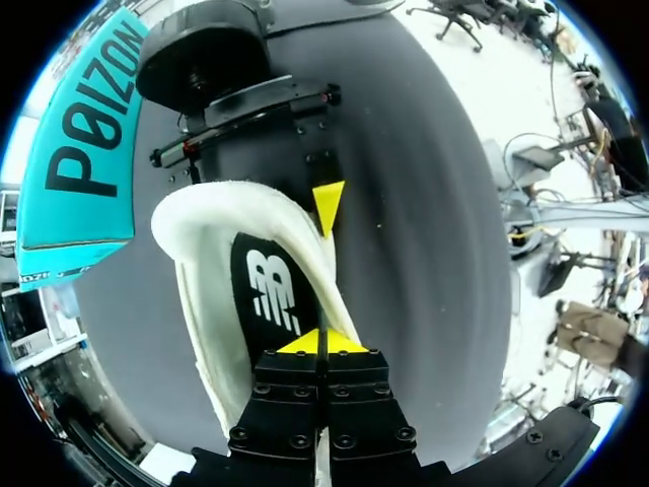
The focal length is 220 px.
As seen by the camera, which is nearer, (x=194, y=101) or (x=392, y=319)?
(x=194, y=101)

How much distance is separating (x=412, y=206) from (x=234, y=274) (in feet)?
0.48

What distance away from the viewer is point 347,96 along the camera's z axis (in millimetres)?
163

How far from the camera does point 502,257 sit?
16.9 cm

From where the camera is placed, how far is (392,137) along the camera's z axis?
0.17 metres

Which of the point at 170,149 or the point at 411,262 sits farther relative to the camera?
the point at 411,262

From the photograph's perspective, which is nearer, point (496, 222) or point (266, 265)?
point (266, 265)

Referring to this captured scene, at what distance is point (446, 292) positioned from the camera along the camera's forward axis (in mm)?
171

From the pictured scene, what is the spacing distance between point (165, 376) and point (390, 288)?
0.30m

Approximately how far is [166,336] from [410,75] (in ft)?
1.30

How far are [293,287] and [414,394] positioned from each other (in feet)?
0.60

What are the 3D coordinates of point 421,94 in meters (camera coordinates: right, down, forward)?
(0.099, -0.158, 0.162)

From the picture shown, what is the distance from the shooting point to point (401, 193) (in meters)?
0.17

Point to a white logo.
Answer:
[269,294]

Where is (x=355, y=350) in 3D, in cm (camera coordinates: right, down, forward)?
(1.4, 4.6, 9.0)

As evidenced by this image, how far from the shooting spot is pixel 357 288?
0.565 feet

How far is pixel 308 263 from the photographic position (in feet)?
0.33

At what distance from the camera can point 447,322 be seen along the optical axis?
17.3 cm
